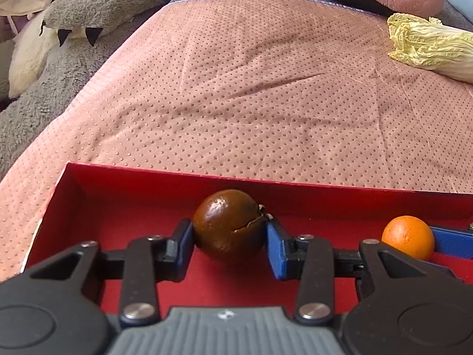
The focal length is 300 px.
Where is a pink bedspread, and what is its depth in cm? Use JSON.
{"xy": [243, 85], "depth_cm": 27.4}
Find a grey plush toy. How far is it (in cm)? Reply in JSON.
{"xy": [21, 77], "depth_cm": 61.8}
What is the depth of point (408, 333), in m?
0.04
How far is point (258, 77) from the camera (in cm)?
28.4
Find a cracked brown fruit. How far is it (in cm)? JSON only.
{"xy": [225, 224], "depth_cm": 14.2}
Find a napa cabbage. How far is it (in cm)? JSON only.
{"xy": [445, 51], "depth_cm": 31.7}
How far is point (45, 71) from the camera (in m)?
0.60
